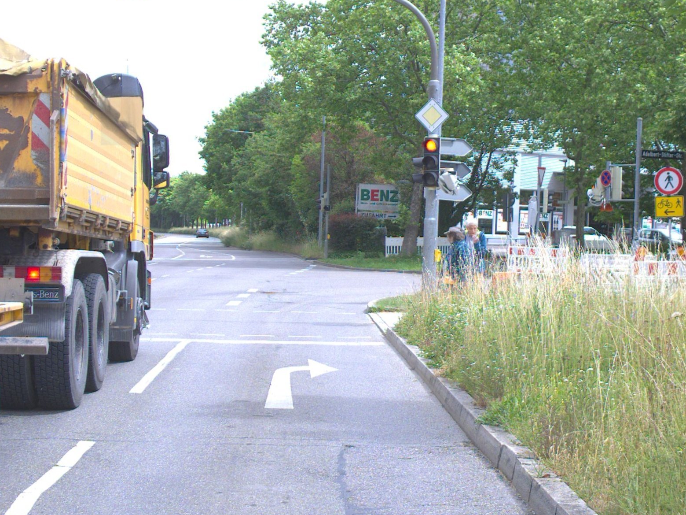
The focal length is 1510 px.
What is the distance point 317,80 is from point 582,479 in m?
50.5

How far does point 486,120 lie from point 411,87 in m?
3.49

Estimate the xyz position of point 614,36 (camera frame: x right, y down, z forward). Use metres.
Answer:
(10.73, -8.67, 59.85)

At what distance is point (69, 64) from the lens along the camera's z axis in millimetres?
11124

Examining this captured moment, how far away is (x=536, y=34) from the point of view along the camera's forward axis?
65.9 metres

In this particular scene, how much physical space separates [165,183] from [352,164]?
58281 millimetres

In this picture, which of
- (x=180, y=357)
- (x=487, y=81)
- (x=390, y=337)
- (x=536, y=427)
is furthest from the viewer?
(x=487, y=81)

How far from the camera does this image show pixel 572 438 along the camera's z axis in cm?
902

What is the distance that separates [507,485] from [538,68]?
61627 mm

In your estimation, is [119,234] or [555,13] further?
[555,13]

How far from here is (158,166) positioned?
18.0m

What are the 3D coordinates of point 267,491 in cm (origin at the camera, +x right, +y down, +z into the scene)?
(-45, 138, 899)

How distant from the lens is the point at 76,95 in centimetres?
1126

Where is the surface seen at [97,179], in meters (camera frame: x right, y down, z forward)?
(-2.02, -0.64, 12.37)

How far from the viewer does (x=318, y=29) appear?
61468 mm

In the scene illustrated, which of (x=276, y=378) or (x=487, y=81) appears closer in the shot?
(x=276, y=378)

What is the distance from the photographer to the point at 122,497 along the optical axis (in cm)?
859

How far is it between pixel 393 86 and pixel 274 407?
47.3 m

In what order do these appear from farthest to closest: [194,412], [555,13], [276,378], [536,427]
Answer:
[555,13] > [276,378] > [194,412] > [536,427]

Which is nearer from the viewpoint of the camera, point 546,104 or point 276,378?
point 276,378

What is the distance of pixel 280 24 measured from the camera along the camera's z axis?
60971 millimetres

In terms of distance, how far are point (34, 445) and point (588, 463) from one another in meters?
4.03

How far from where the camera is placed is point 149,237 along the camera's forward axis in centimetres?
1666
